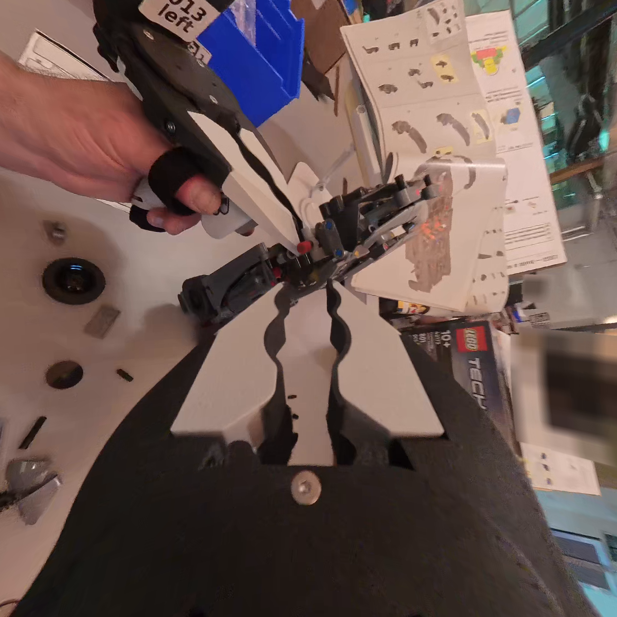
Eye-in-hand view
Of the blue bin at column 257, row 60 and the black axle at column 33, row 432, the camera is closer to the black axle.
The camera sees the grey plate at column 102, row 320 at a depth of 259 mm.
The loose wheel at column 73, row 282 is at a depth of 242 mm.
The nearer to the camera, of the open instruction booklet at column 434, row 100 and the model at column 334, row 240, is the model.
